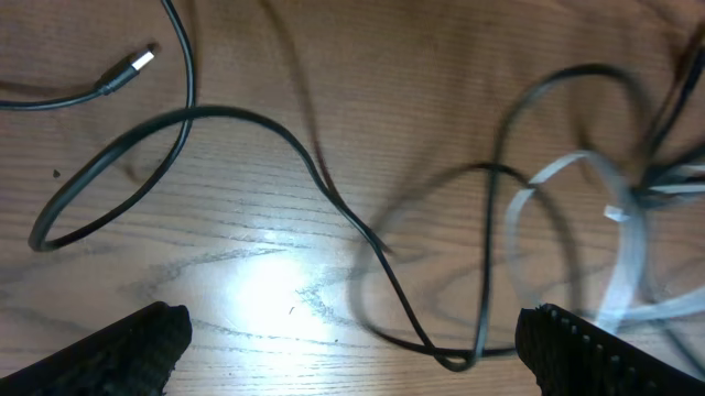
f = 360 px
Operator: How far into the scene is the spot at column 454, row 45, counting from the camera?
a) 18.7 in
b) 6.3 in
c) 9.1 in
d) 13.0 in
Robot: c)
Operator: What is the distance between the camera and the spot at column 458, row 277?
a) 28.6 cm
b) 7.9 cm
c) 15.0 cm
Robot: a)
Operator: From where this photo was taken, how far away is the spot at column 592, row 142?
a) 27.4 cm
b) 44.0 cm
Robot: a)
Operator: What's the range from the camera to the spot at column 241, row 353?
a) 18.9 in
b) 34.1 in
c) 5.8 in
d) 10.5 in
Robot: d)
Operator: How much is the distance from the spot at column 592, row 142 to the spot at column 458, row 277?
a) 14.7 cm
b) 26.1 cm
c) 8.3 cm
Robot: a)
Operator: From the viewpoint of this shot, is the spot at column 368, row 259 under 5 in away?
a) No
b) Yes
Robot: a)
